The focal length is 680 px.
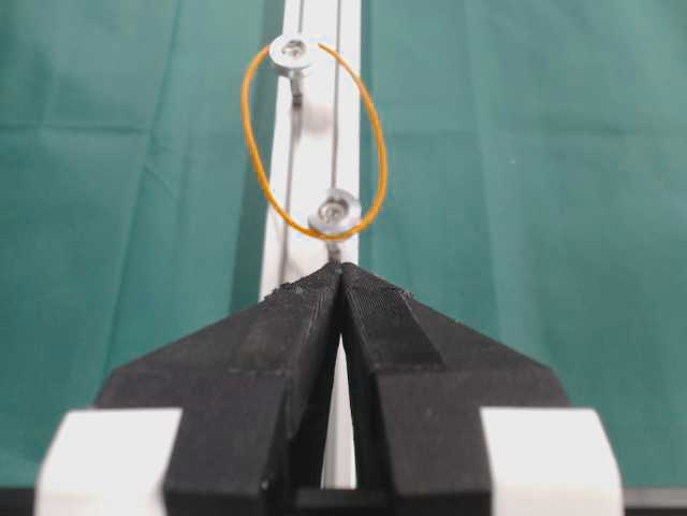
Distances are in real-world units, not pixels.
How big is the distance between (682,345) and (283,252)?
0.267 meters

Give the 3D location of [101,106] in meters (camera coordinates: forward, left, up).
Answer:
(0.547, 0.184, 0.117)

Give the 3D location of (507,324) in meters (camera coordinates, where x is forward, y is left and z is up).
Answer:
(0.445, -0.115, -0.046)

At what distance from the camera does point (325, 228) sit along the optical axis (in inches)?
16.61

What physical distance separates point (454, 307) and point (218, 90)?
0.264m

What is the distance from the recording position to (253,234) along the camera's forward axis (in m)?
0.480

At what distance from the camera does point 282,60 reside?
491 millimetres

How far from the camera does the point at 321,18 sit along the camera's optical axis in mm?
600

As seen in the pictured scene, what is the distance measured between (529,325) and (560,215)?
9.5 centimetres

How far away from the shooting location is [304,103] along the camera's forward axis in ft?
1.789

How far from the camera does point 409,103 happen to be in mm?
549

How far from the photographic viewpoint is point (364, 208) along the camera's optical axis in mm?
494

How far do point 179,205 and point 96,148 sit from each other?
0.292 feet

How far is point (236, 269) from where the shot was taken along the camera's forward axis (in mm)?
465

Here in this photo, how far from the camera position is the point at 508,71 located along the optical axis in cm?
57.0

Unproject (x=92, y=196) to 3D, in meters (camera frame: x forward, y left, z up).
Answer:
(0.498, 0.174, 0.042)

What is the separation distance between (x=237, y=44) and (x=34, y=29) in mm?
181
